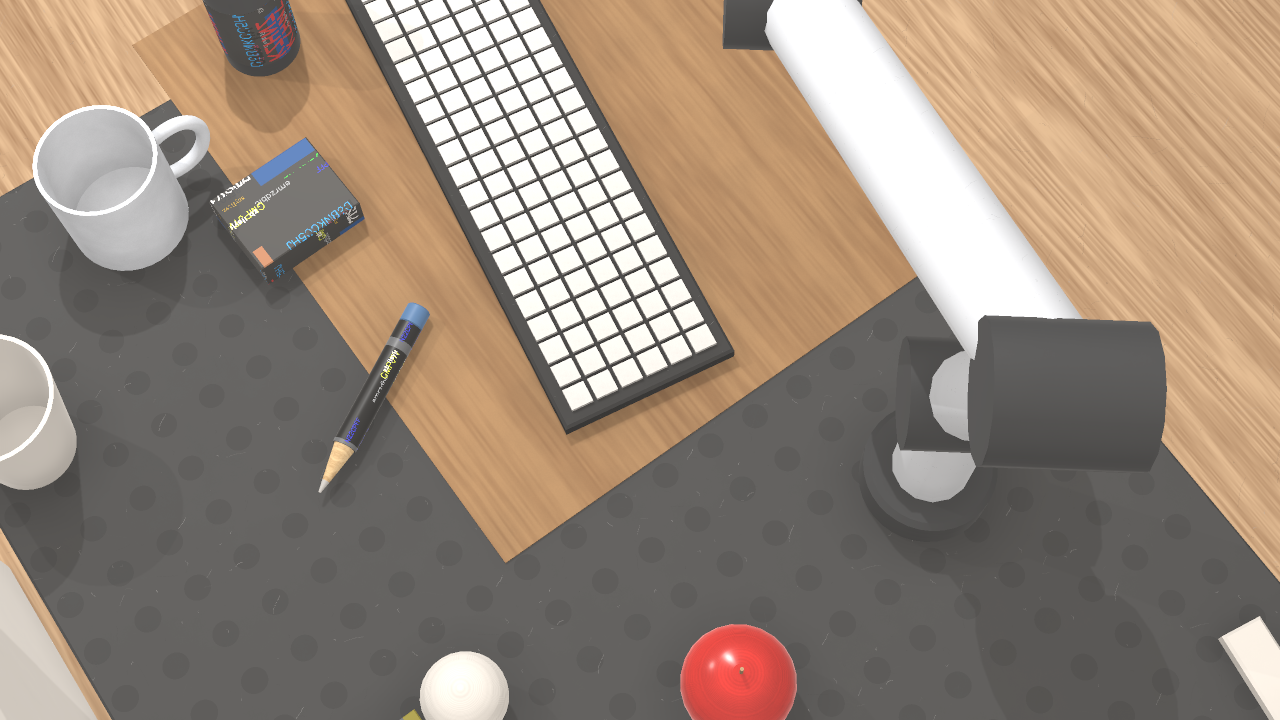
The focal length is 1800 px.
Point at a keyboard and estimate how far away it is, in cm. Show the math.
Position in the image: (545, 200)
Opposite edges: (457, 220), (616, 139)
Span in pixels = sqrt((616 - 457)^2 + (220 - 139)^2) = 178 px
Real span ≈ 13.0 cm
Distance = focal length * real span / span in pixels = 1800 * 13.0 / 178 = 131.5 cm
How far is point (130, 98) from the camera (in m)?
2.049
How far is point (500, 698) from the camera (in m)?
1.132
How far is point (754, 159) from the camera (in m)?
1.314
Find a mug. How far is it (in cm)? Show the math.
Position in the image: (109, 173)
Opposite edges: (107, 267), (126, 110)
Span in pixels = sqrt((126 - 107)^2 + (267 - 110)^2) = 158 px
Real span ≈ 11.3 cm
Distance = focal length * real span / span in pixels = 1800 * 11.3 / 158 = 128.7 cm
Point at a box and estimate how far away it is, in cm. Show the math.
Position in the image: (287, 210)
Opposite edges: (238, 243), (336, 176)
Span in pixels = sqrt((336 - 238)^2 + (243 - 176)^2) = 119 px
Real span ≈ 8.4 cm
Distance = focal length * real span / span in pixels = 1800 * 8.4 / 119 = 127.1 cm
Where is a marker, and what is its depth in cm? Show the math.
Position in the image: (375, 389)
Opposite edges: (319, 492), (420, 306)
Span in pixels = sqrt((420 - 319)^2 + (492 - 306)^2) = 212 px
Real span ≈ 14.7 cm
Distance = focal length * real span / span in pixels = 1800 * 14.7 / 212 = 124.8 cm
